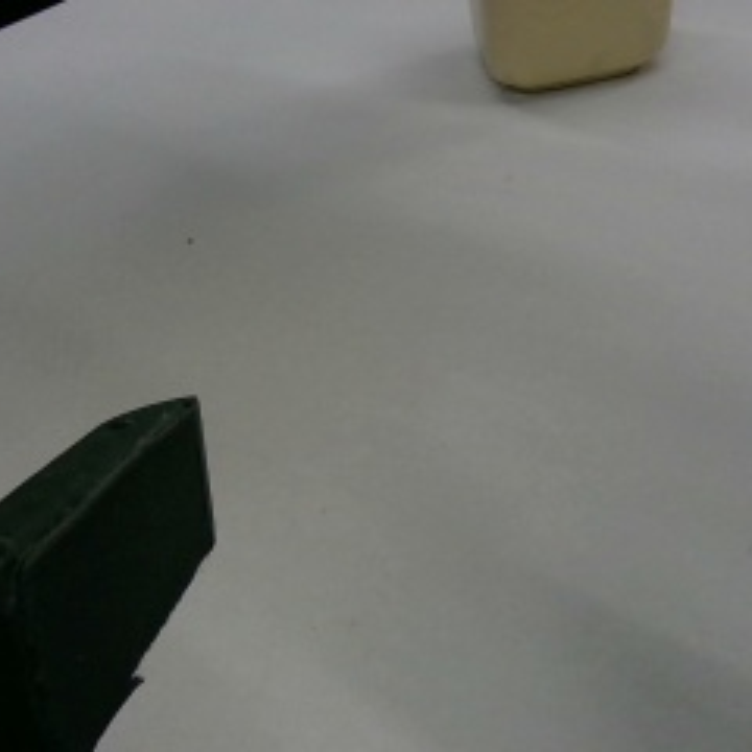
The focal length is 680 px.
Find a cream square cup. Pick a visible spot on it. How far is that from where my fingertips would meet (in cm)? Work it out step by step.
Where the fingertips would meet: pixel (516, 415), depth ≈ 11.2 cm
Cream square cup: pixel (553, 42), depth ≈ 28.3 cm
Forward = object depth - fingertip depth = 28.3 - 11.2 = 17.1 cm
Right of the fingertips ≈ 2.9 cm
Down from the fingertips ≈ -14.6 cm
Straight-line distance = sqrt(forward^2 + right^2 + down^2) = sqrt(17.1^2 + 2.9^2 + (-14.6)^2) = 22.7 cm
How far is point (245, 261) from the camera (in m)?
0.25
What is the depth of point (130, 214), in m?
0.29
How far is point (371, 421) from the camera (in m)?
0.19
